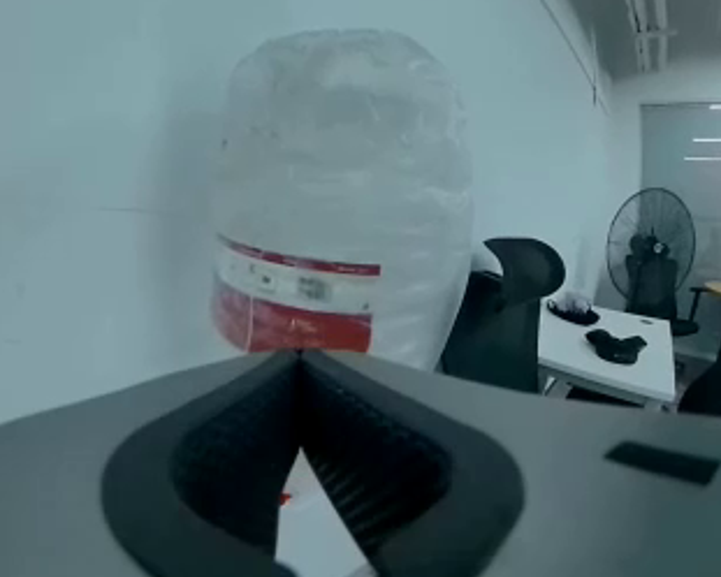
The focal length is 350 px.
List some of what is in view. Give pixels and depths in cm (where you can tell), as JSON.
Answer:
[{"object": "fan", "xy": [650, 253]}, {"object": "bottle", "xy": [337, 184], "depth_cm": 24.1}]

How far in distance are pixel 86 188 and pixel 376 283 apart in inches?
12.03

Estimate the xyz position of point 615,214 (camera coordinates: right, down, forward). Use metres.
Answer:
(2.710, -0.610, 3.377)

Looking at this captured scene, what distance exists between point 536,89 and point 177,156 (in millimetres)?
1340

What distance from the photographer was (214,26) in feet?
1.035

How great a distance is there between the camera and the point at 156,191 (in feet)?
1.105

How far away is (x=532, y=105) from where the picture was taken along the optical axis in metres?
1.123

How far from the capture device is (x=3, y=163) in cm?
21.4

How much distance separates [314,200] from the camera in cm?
24.4

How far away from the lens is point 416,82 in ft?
0.771

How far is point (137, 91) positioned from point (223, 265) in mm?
220

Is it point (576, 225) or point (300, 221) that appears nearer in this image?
point (300, 221)

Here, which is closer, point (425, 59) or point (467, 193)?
point (425, 59)

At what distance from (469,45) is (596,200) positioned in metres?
2.306

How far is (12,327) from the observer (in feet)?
0.880

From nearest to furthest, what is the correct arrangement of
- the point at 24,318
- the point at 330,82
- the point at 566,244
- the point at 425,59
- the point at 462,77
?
the point at 330,82 < the point at 425,59 < the point at 24,318 < the point at 462,77 < the point at 566,244

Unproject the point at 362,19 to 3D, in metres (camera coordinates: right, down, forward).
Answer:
(0.022, -0.446, 0.478)

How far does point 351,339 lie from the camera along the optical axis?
11.26 inches
